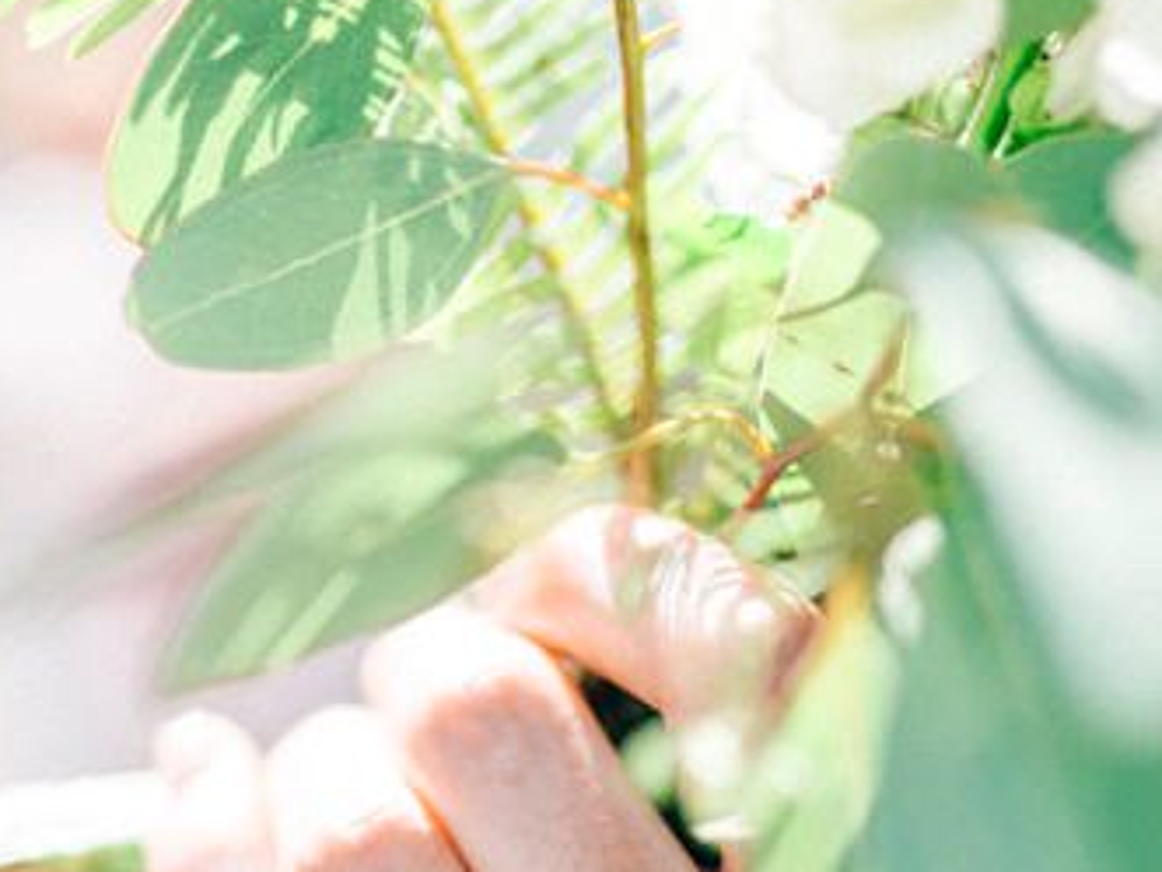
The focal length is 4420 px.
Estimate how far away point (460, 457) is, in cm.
44.2
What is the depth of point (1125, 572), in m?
0.325
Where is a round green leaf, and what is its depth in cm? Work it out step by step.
Location: (320, 257)
Edges: (131, 320), (509, 187)
Size in pixels = √((509 − 131)² + (320 − 187)²) = 401 px
True size ≈ 3.9 cm
Distance from the camera = focal length × true size ÷ size in pixels = 4420 × 3.9 ÷ 401 = 43.0 cm
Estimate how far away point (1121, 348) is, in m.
0.339
